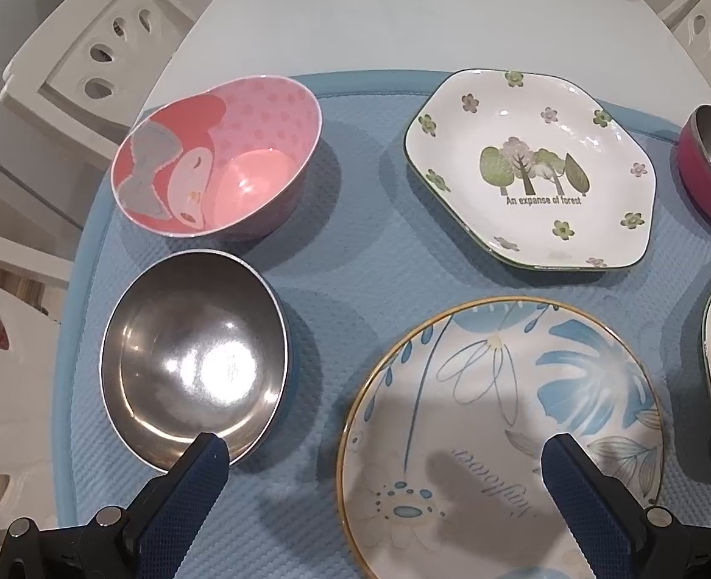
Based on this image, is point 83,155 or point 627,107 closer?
point 627,107

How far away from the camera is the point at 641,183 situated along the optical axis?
192mm

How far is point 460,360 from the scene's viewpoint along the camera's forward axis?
18.4 cm

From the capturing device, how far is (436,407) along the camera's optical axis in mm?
185

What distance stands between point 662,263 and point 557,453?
0.688 ft

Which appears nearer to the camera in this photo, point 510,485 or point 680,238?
point 510,485

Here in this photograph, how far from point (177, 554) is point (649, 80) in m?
0.525

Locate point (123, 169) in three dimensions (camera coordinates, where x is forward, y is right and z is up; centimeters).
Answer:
(20.2, -15.1, 8.1)

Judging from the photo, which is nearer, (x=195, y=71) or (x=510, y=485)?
(x=510, y=485)

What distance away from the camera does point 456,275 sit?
8.59 inches

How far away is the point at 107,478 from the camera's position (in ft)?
0.669

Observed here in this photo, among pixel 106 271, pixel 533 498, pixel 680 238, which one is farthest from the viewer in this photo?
pixel 106 271

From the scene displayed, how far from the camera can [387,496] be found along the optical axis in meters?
0.168

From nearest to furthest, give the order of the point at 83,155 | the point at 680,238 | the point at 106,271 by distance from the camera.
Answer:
the point at 680,238 → the point at 106,271 → the point at 83,155

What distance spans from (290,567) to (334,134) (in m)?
0.290

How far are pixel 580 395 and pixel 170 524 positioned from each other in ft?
0.650

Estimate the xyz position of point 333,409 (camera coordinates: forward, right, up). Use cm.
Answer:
(20.1, -1.3, -6.6)

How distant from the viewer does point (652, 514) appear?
0.053 metres

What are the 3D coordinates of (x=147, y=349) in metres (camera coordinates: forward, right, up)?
(0.187, -0.118, -0.031)

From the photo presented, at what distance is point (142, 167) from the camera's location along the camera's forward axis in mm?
215

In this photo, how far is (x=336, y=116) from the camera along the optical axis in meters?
0.271

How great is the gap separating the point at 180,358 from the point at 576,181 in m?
0.278

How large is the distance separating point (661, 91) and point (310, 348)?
1.488 ft
